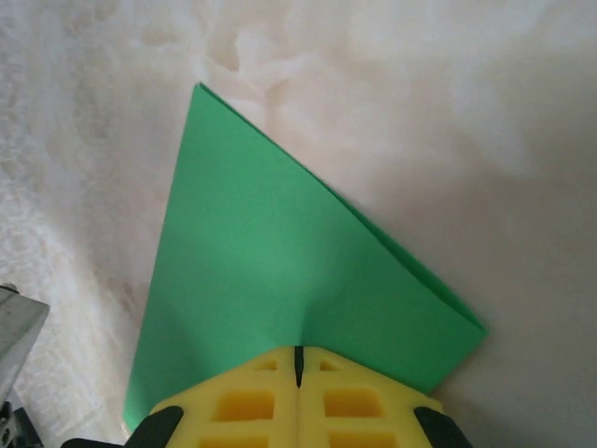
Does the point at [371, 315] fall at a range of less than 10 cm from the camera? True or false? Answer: true
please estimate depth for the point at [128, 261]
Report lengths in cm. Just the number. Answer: 16.0
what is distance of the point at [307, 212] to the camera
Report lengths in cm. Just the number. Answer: 8.6
